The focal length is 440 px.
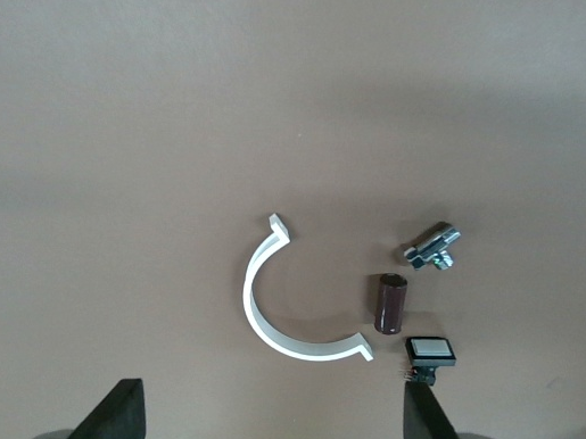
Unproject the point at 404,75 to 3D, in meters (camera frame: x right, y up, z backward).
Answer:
(0.102, 0.131, -0.404)

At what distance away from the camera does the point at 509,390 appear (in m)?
0.537

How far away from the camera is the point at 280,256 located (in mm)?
468

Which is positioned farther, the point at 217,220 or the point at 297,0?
the point at 217,220

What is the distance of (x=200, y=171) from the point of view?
434mm

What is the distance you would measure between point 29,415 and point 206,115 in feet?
1.445

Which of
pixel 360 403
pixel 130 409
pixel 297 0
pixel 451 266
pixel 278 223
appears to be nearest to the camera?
pixel 130 409

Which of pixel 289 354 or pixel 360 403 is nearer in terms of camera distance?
pixel 289 354

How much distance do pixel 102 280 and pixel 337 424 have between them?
0.337 meters

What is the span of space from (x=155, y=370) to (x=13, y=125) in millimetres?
301

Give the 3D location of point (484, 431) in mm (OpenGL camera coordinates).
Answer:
(252, -280, -560)

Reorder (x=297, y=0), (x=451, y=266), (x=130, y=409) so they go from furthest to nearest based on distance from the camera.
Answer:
1. (x=451, y=266)
2. (x=297, y=0)
3. (x=130, y=409)

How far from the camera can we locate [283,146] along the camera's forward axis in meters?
0.426

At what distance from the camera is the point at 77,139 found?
42.1 cm

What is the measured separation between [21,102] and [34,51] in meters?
0.048

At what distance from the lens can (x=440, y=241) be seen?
0.445m

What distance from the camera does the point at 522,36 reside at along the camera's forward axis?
394 millimetres

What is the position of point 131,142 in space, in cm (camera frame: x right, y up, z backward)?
(-15.3, 7.2, -42.3)

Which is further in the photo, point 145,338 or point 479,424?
point 479,424

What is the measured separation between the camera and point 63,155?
16.80 inches

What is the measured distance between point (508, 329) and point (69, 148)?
510 mm

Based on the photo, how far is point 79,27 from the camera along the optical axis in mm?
388

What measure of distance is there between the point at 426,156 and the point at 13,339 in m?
0.497
